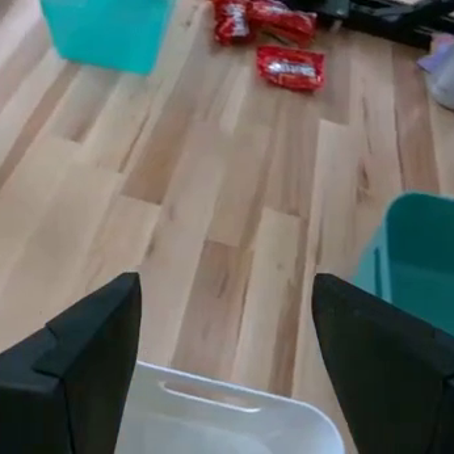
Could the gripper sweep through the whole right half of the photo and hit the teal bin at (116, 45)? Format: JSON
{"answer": "no"}
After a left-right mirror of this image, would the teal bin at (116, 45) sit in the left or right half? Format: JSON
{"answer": "right"}
